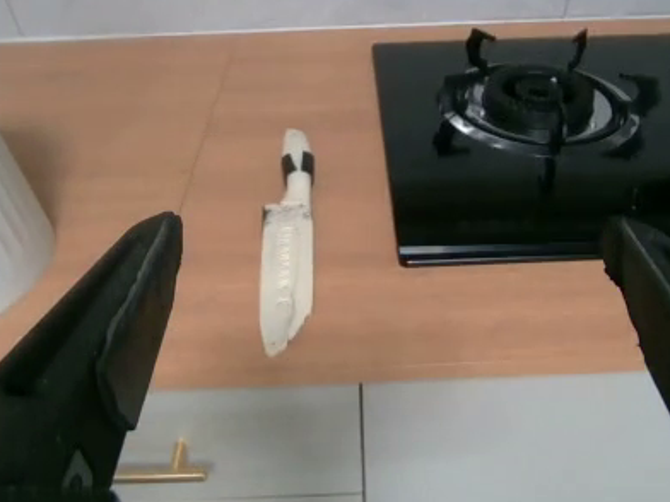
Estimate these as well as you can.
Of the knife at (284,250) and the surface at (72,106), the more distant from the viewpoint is the surface at (72,106).
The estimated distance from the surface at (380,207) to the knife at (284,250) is 9.4 cm.
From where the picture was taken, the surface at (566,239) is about 41.2 cm away.
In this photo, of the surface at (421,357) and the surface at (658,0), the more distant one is the surface at (658,0).
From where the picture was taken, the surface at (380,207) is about 44.5 cm away.
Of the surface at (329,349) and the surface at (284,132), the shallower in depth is the surface at (329,349).
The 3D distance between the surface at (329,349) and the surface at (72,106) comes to 39.6 cm.
